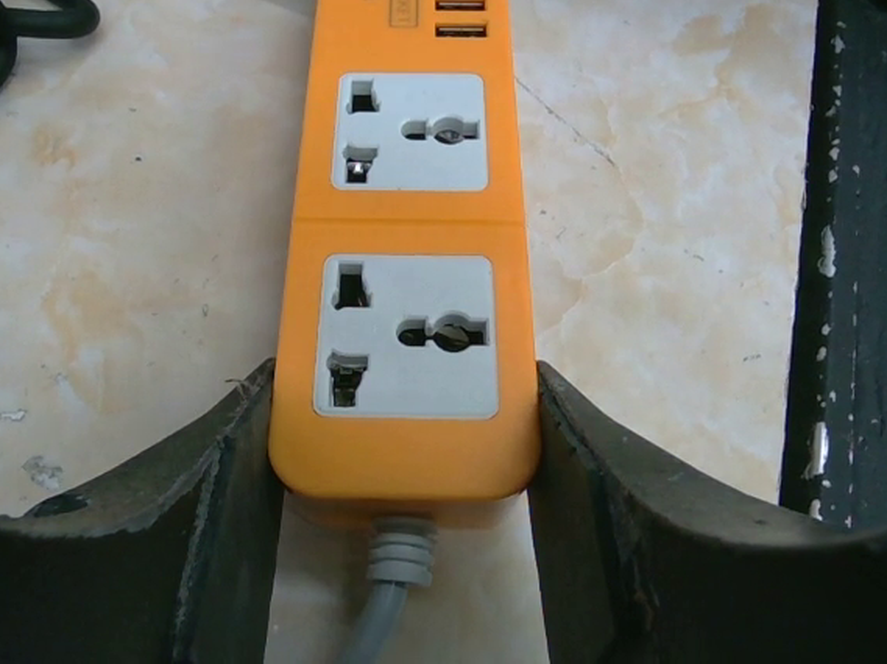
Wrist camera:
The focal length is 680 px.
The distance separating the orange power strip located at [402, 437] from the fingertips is 32 millimeters.
